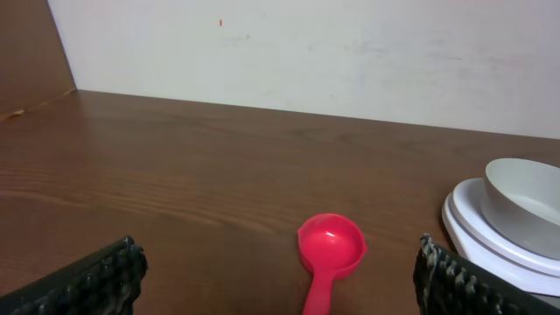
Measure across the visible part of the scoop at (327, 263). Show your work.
True size ≈ 5.3 cm
Opposite edges: (305, 265), (359, 262)
Size in pixels = √((359 − 305)² + (265 − 262)²) = 54 px
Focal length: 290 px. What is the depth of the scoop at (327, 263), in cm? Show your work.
Distance = focal length × true size / size in pixels = 290 × 5.3 / 54 = 28.5 cm
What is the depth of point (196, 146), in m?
0.466
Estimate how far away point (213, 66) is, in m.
0.581
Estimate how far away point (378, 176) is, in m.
0.426
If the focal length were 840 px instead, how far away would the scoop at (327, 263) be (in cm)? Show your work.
Distance = focal length × true size / size in pixels = 840 × 5.3 / 54 = 82.4 cm
